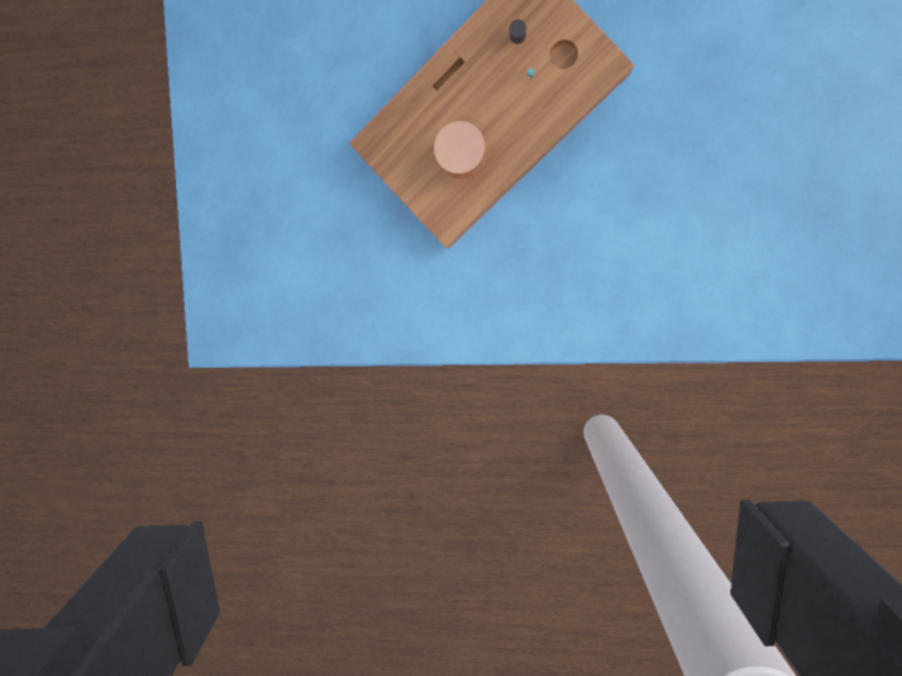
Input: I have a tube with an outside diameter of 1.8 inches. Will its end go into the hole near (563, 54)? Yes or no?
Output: No
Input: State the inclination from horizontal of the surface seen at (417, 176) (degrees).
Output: 0 degrees
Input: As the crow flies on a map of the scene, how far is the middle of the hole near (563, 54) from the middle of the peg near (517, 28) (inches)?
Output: 1.6 inches
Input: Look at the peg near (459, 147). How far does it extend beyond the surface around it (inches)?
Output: 1.0 inches
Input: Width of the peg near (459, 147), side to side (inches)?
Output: 1.6 inches
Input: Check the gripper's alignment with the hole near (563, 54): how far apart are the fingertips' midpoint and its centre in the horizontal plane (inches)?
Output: 9.6 inches
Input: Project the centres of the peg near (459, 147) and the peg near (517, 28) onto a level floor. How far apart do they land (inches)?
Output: 4.0 inches
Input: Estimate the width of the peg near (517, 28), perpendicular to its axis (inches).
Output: 0.5 inches
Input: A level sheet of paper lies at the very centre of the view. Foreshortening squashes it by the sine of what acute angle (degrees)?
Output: 81 degrees
